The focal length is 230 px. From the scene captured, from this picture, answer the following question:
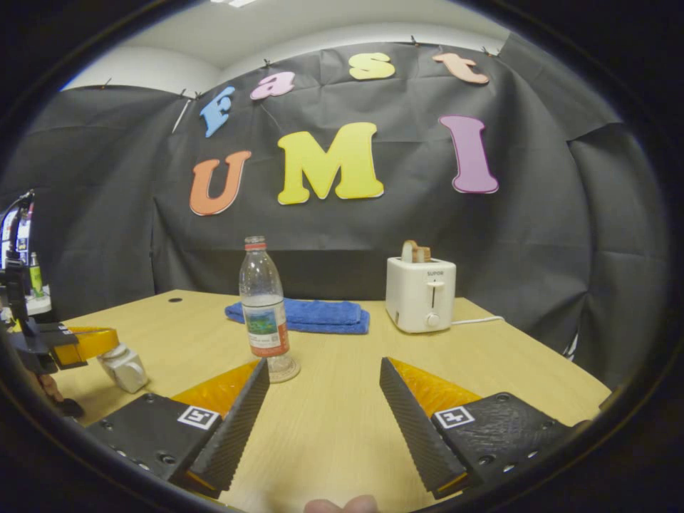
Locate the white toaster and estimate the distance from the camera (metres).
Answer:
[421, 294], 0.433 metres

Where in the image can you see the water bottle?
(263, 306)

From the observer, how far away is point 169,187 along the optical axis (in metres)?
0.903

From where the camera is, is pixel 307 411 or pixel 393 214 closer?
pixel 307 411

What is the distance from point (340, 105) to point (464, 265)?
2.582 feet

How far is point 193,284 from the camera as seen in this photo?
0.880 m

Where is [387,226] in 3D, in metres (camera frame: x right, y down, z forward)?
(0.140, -0.105, 0.712)

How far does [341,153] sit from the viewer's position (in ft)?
2.416

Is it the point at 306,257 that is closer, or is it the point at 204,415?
the point at 204,415

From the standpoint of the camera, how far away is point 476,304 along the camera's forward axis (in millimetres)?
658

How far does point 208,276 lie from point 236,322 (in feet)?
1.525

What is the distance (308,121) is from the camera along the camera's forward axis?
30.01 inches

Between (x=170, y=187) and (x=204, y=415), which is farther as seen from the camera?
(x=170, y=187)

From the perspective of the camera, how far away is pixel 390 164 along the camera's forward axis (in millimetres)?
703

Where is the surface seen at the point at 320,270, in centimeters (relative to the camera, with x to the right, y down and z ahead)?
(-6.7, 4.9, 75.9)

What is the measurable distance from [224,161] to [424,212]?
83.1 centimetres

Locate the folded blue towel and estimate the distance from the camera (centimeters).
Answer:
(311,315), 49.9 centimeters

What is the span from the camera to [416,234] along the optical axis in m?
0.693

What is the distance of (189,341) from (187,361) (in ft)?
0.309

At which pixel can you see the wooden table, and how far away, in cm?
(332, 421), 19.5 cm

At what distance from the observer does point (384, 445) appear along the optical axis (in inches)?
5.99
